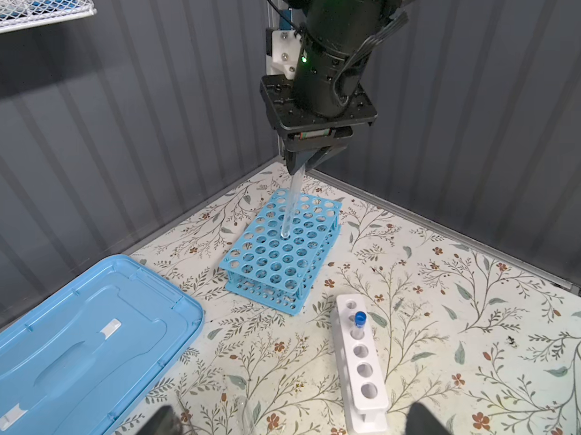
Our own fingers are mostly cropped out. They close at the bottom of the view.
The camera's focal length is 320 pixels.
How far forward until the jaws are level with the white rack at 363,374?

Roughly 20.0cm.

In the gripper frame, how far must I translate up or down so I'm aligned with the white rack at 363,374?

Move 20.4cm down.

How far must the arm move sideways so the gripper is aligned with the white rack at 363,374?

Roughly 8.7cm right.

